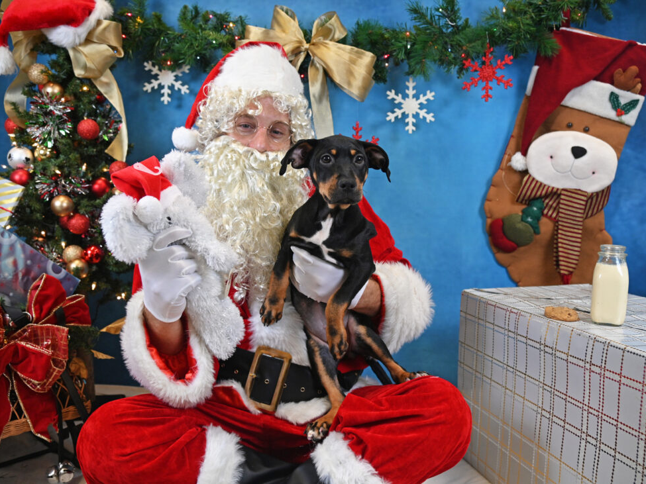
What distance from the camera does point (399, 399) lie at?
1.32m

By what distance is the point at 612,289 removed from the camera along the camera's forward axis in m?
1.44

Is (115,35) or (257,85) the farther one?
(115,35)

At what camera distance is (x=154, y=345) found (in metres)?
1.48

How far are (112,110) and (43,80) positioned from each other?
0.31 metres

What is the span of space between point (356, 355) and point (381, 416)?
1.12ft

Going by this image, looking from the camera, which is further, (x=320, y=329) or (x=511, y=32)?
(x=511, y=32)

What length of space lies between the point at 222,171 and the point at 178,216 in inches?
18.4

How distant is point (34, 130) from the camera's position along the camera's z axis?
6.82 ft

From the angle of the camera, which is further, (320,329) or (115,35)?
(115,35)

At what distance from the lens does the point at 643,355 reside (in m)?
1.22

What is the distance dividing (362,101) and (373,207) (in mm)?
585

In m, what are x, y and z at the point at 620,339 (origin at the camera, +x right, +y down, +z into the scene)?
(0.88, 0.29, 1.33)

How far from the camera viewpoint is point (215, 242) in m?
1.25

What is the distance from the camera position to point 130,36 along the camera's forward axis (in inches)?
91.3

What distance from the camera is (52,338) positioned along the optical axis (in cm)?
176

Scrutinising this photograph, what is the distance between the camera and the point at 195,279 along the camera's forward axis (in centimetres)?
127

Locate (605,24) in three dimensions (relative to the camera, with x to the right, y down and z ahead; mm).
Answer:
(1555, -1195, 2462)

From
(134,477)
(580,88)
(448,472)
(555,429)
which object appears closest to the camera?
(134,477)

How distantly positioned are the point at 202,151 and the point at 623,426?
5.73 feet

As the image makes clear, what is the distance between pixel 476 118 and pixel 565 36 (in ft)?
1.88

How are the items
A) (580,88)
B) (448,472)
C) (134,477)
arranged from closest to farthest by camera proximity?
(134,477) → (448,472) → (580,88)

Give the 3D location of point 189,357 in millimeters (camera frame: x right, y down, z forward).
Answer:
(-436, 378, 1473)
